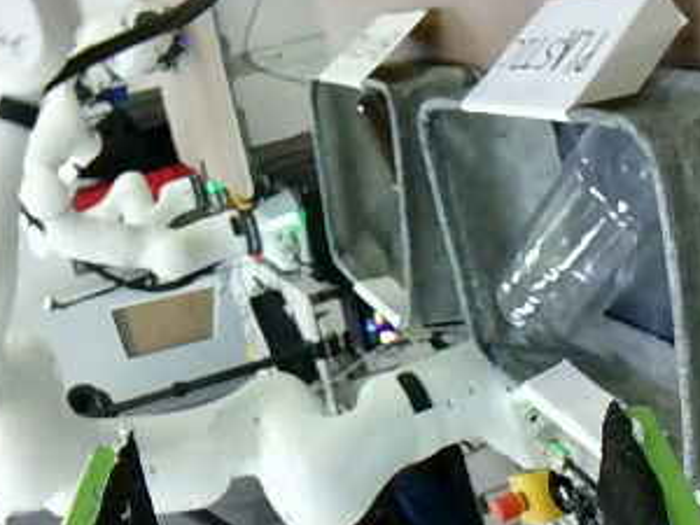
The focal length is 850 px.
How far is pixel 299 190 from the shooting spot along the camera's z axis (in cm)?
200.9

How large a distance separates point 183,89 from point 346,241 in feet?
5.050

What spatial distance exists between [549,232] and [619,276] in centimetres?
7.0

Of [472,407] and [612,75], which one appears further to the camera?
[472,407]

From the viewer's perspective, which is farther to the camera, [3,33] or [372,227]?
[372,227]

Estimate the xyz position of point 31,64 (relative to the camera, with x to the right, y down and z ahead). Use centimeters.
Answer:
(-24.7, -15.4, 61.5)

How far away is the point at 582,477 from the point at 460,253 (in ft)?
1.564

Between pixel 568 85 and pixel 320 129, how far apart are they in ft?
1.733

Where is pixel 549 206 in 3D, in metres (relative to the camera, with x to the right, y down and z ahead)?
(0.152, -0.042, 0.631)

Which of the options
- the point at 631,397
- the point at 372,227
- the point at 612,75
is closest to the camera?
the point at 612,75

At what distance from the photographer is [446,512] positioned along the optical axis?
2506mm

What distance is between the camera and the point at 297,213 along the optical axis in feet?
6.436

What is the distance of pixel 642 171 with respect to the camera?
0.532 metres

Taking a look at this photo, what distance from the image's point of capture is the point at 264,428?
36.25 inches

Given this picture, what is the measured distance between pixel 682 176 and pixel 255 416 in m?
0.647

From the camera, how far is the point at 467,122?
0.636m

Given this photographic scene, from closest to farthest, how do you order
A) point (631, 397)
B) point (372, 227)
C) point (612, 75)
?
1. point (612, 75)
2. point (631, 397)
3. point (372, 227)

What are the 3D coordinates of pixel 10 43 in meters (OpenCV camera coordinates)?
(-0.263, -0.169, 0.606)

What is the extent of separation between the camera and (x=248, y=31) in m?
1.978

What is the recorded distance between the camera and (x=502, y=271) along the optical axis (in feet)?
2.229

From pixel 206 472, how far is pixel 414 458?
24.2 centimetres

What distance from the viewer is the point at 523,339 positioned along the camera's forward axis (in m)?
0.675
